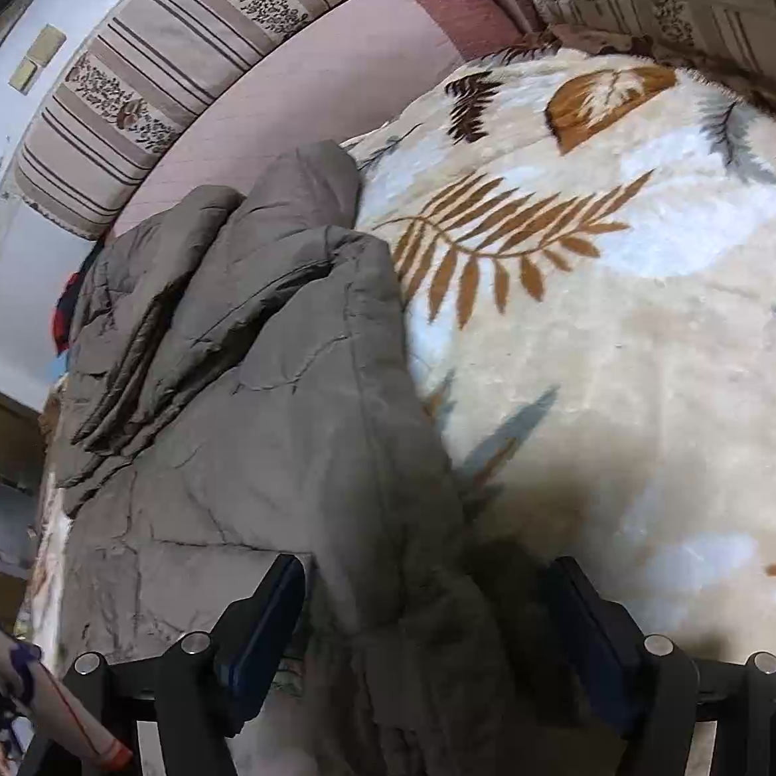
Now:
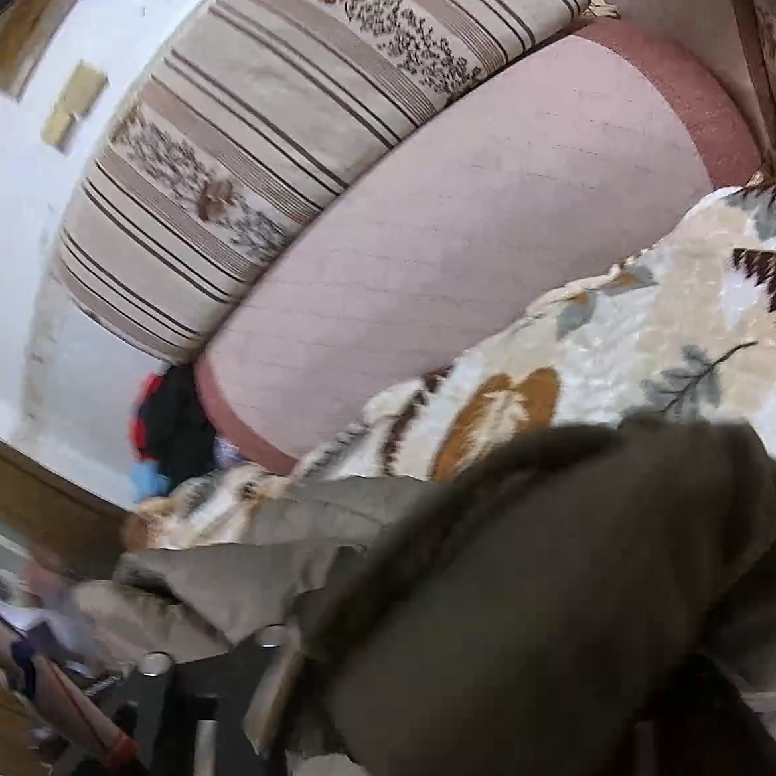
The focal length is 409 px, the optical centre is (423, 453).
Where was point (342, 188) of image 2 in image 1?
[211, 100]
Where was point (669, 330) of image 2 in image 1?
[388, 137]
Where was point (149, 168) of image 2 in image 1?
[89, 97]
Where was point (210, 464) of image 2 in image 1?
hidden
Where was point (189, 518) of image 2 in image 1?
hidden
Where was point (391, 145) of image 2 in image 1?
[245, 70]
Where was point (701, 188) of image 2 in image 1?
[453, 63]
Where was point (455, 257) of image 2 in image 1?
[271, 130]
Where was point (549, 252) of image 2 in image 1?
[334, 118]
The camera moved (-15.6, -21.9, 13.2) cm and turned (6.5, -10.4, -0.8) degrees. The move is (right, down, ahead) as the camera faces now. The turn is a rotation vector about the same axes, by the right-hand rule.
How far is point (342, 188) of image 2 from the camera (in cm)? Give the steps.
In image 1: (211, 100)
Lens distortion: too large to triangulate
Depth by eye ≈ 36.7 cm
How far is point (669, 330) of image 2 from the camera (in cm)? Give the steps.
In image 1: (388, 137)
Lens distortion: too large to triangulate
Depth by eye ≈ 26.3 cm
